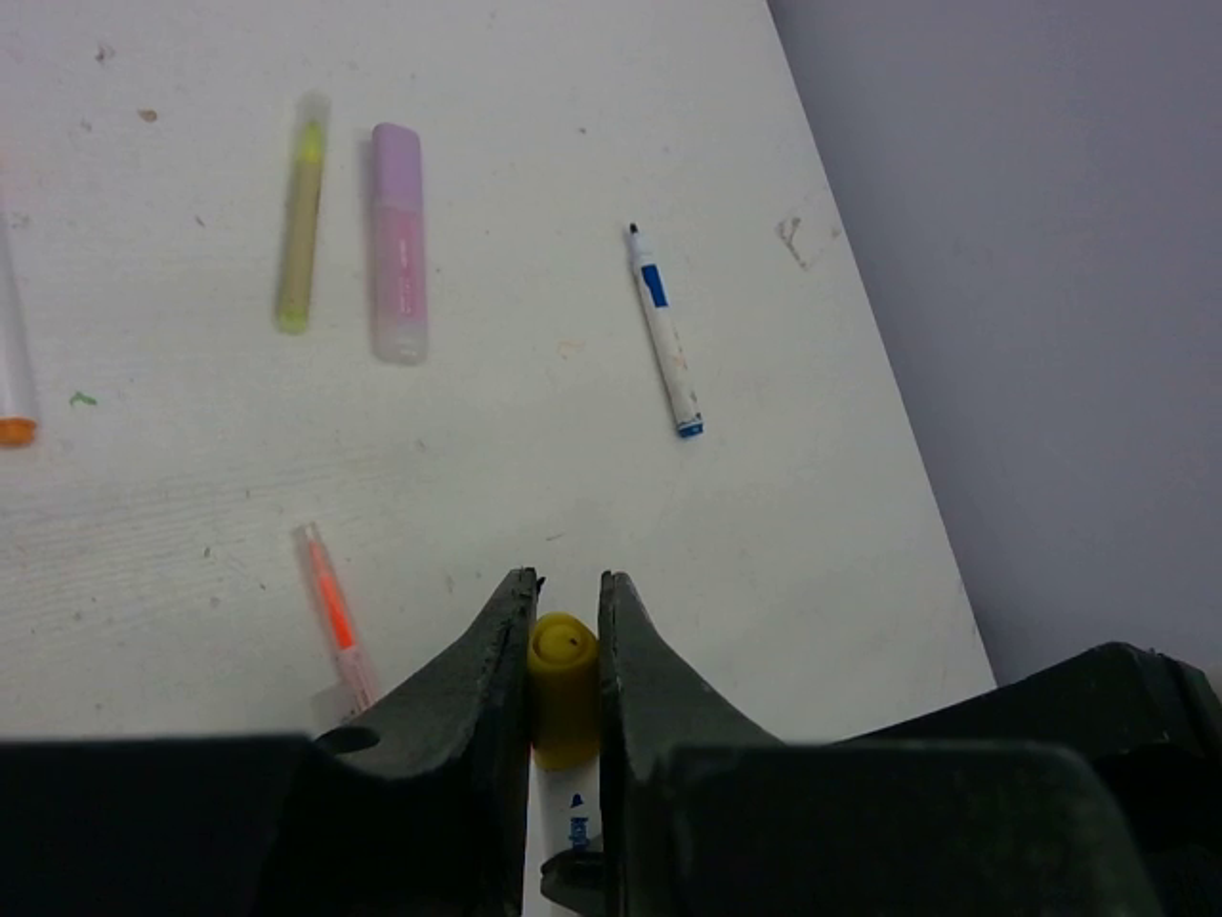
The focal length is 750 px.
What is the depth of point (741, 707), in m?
0.44
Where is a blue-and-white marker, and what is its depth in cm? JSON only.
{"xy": [665, 329], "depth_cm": 45.7}
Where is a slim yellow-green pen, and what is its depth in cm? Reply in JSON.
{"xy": [300, 214], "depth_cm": 33.0}
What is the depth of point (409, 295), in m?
0.35
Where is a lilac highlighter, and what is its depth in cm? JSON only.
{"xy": [396, 245], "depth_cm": 34.8}
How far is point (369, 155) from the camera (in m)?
0.36
